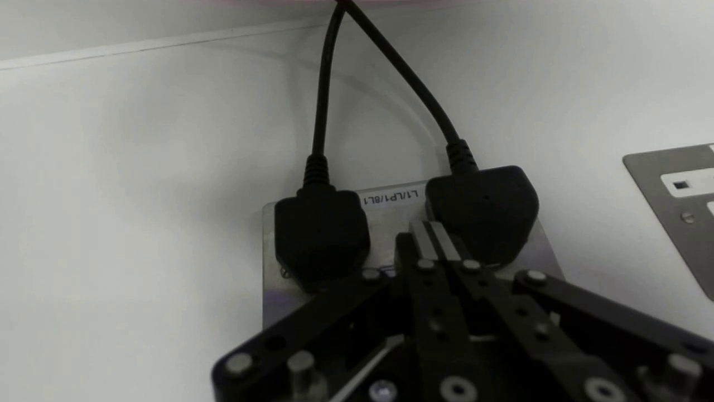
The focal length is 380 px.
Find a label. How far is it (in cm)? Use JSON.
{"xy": [397, 196], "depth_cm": 21.6}
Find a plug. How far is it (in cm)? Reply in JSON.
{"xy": [321, 218], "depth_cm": 18.5}
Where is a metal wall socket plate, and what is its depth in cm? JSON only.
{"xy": [673, 172], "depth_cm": 21.0}
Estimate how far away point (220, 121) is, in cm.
25.9
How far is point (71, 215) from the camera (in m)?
0.228
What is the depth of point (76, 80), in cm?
29.2
